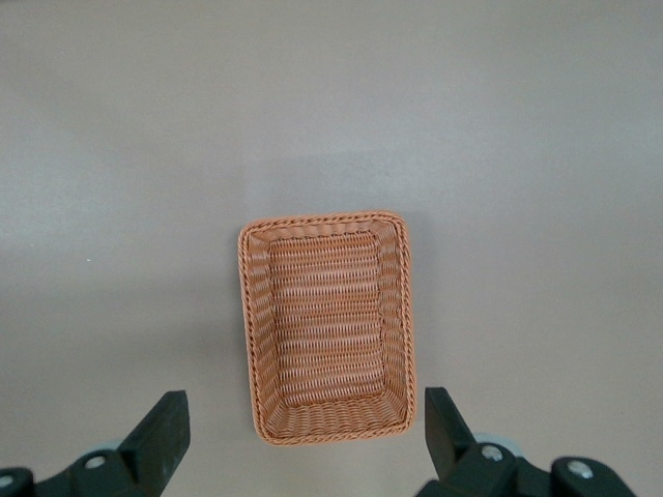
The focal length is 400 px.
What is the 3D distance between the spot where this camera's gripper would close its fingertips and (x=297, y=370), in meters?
0.503

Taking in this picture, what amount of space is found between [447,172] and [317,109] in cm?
22.4

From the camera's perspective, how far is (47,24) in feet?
1.930

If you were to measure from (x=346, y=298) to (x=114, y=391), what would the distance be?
403mm

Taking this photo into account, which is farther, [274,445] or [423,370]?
[423,370]

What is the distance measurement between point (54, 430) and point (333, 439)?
45.3 cm

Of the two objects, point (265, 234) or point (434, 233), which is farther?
point (434, 233)

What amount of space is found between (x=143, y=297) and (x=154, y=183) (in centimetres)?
18.0

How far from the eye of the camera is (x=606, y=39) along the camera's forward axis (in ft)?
2.025

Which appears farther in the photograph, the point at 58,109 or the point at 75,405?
the point at 75,405

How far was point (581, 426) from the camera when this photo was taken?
0.674 m

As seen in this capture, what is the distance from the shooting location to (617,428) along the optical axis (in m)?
0.676

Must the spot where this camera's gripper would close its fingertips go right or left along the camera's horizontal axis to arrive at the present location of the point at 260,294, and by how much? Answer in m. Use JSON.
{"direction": "left", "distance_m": 0.099}

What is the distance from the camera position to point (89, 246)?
0.620 m

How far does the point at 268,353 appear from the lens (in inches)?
24.44

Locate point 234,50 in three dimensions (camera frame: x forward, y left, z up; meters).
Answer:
(0.601, 0.150, 0.302)

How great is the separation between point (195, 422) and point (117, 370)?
0.151 meters

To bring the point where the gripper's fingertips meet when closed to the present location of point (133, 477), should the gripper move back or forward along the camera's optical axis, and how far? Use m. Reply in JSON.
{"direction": "back", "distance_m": 0.057}

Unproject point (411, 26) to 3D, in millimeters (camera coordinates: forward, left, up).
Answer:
(606, -118, 341)

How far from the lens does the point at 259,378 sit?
0.594 meters

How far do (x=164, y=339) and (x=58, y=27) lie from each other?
19.46 inches

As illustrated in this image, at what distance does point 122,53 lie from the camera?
0.596 m

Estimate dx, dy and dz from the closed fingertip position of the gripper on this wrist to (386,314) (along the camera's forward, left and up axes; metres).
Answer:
(0.467, -0.094, -0.041)

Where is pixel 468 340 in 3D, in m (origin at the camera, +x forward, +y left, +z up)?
(0.654, -0.220, -0.147)

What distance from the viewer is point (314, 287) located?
63.4 centimetres
